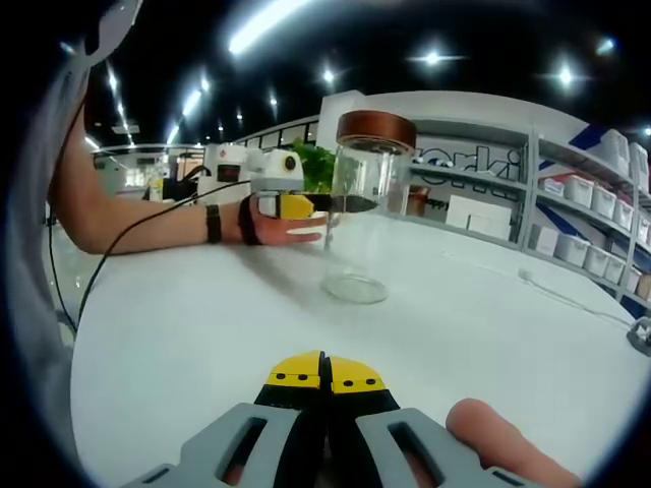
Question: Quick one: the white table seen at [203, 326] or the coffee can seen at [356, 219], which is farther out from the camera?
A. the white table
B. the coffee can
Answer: B. the coffee can

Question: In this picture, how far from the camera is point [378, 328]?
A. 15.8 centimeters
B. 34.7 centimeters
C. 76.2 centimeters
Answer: A. 15.8 centimeters

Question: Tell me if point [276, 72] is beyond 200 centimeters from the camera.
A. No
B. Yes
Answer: B. Yes

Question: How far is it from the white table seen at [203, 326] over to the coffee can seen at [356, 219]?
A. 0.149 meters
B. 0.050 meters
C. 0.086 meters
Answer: A. 0.149 meters

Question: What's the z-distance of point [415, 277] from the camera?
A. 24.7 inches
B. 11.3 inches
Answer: B. 11.3 inches

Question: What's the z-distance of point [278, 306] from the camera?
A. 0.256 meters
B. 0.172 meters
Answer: B. 0.172 meters

